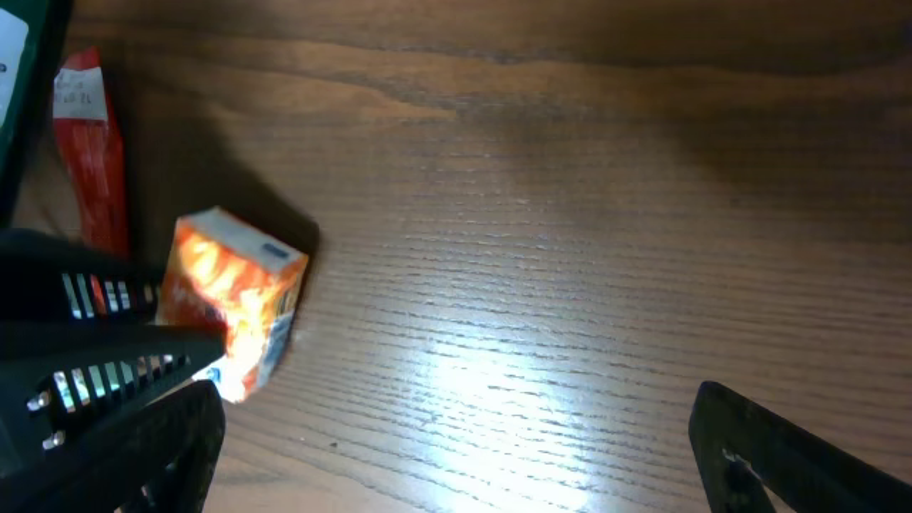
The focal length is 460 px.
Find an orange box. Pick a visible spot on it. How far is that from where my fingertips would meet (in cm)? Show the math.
Where the fingertips would meet: pixel (450, 424), depth: about 9.5 cm
Orange box: pixel (235, 291), depth: about 19.0 cm
Ahead = object depth - fingertip depth = 19.0 - 9.5 = 9.5 cm
Right of the fingertips: about -8.9 cm
Down from the fingertips: about -2.0 cm
Distance = sqrt(ahead^2 + right^2 + down^2) = sqrt(9.5^2 + (-8.9)^2 + (-2.0)^2) = 13.2 cm
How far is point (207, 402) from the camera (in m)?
0.09
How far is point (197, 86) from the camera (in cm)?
21.9
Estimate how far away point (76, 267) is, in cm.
19.5
